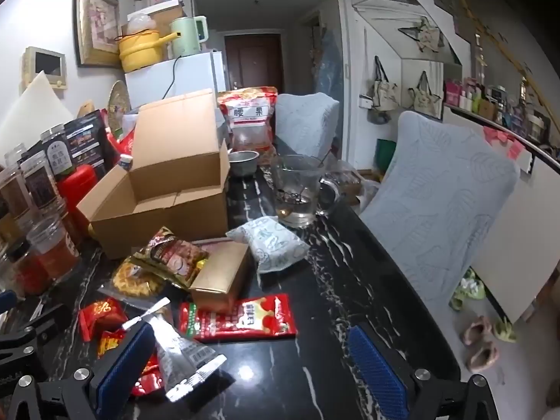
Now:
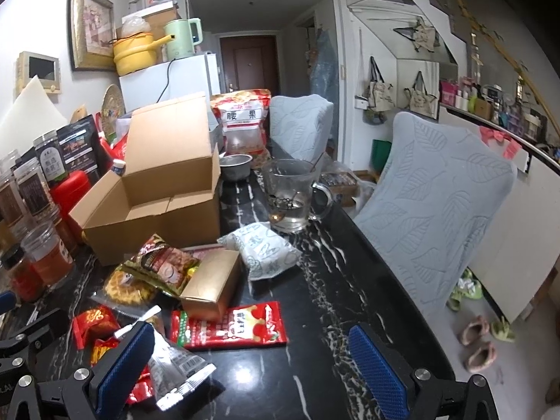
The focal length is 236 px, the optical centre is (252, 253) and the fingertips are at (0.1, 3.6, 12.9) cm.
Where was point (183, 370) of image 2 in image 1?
[193, 361]
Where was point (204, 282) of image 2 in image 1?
[214, 274]
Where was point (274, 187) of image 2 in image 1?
[282, 183]
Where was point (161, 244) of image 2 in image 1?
[170, 237]
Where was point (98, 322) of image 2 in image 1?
[105, 314]
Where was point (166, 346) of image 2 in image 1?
[176, 337]
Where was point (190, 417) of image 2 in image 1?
[199, 409]
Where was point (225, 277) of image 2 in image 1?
[235, 270]
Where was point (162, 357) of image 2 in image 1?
[172, 347]
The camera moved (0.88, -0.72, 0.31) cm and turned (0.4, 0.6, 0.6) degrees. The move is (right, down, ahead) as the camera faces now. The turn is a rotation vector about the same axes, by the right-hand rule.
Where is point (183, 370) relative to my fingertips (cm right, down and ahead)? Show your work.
Same point in image 1: (193, 361)
Lens distortion: too large to triangulate
Estimated depth ≈ 19.3 cm
Right of the camera ≈ -6.4 cm
Down from the camera ≈ 10.8 cm
From the fingertips = (right, down, depth) − fingertips = (-6.4, 10.8, 19.3) − (0.1, 3.6, 12.9) = (-6.5, 7.2, 6.4) cm
Would the fingertips close on that exact spot? no
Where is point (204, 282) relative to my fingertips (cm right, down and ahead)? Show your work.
Same point in image 1: (214, 274)
Lens distortion: small
With the camera's turn undone = (214, 274) rotated by (-0.4, -0.6, -0.6) degrees = (212, 276)
Shift in x = 212 − 204 = 8 px, too small to triangulate
Estimated depth ≈ 26.8 cm
Right of the camera = (x − centre x) × depth ÷ focal length = (204 − 252) × 26.8 ÷ 236 = -5.5 cm
Down from the camera = (y − centre y) × depth ÷ focal length = (282 − 253) × 26.8 ÷ 236 = 3.3 cm
From the fingertips = (right, down, depth) − fingertips = (-5.5, 3.3, 26.8) − (0.1, 3.6, 12.9) = (-5.6, -0.3, 13.9) cm
Would the fingertips close on that exact spot? no
